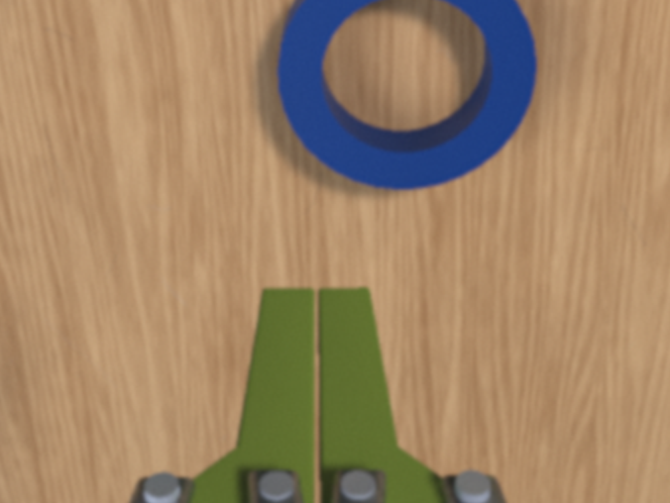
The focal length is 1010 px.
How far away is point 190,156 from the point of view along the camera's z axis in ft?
1.607

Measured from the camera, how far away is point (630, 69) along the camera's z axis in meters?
0.467

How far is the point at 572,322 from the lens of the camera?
544mm

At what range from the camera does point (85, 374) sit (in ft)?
1.840

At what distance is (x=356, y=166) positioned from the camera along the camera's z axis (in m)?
0.466

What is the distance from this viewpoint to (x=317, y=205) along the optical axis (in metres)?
0.505

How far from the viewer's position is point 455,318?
1.778 feet
